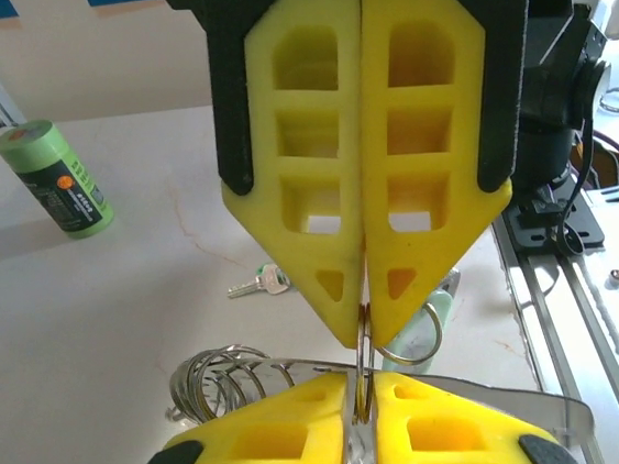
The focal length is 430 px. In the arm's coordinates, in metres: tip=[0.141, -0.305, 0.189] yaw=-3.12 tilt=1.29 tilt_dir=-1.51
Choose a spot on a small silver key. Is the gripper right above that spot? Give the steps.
Small silver key: pixel (272, 280)
Spot straight below the gripper: (359, 394)
Gap right in the image: about -0.094 m
Gap up in the image: about 0.190 m
Image right, in the arm's axes = (cos(yaw), sin(yaw)) = (cos(-3.12), sin(-3.12)) = (-1.000, -0.022)
Image up, in the arm's axes = (-sin(yaw), cos(yaw)) = (0.022, -1.000)
Move = gap right * image right + gap up * image up = -0.094 * (-1.000, -0.022) + 0.190 * (0.022, -1.000) = (0.098, -0.188) m
New position = tip + move = (0.141, -0.305) + (0.098, -0.188) = (0.239, -0.493) m
Length of the move = sqrt(0.098^2 + (-0.188)^2) = 0.212 m
Lined up (within 0.02 m)? 0.212 >= 0.02, so no
